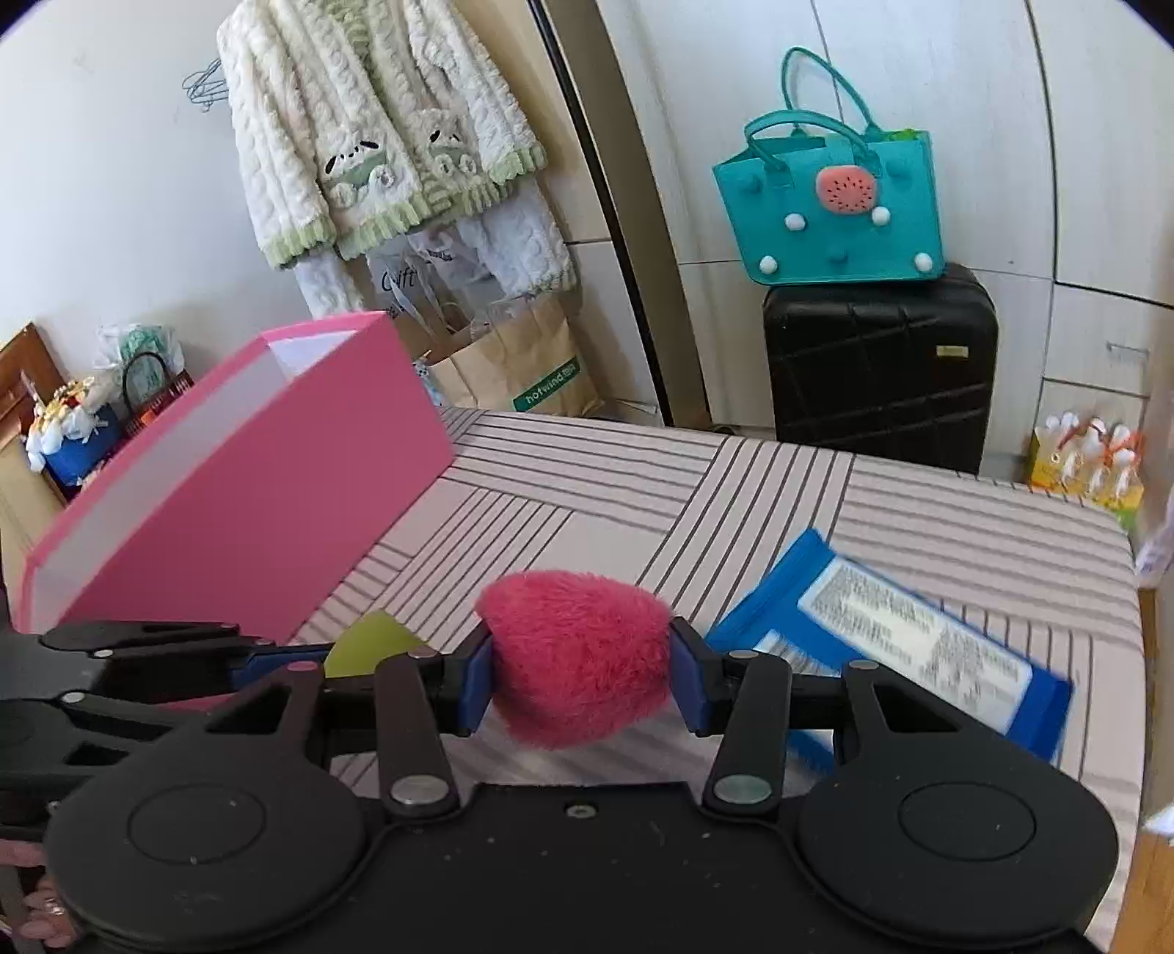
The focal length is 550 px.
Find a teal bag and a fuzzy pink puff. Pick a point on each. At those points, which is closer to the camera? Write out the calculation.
Teal bag: pixel (830, 206), depth ~ 56.0 cm
Fuzzy pink puff: pixel (580, 654), depth ~ 12.9 cm
Comparison: 12.9 < 56.0
Answer: fuzzy pink puff
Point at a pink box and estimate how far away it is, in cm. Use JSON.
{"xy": [257, 492], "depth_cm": 24.0}
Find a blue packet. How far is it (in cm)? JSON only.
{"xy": [910, 646], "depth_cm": 15.6}
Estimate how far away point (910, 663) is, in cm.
15.2
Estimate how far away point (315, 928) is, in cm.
3.3
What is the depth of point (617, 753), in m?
0.178
